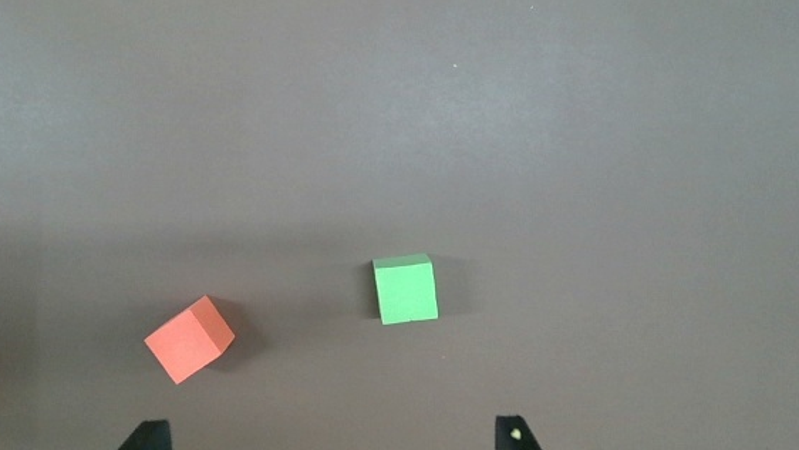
### Not the length, the width: how wide is the orange block?
~7.7 cm

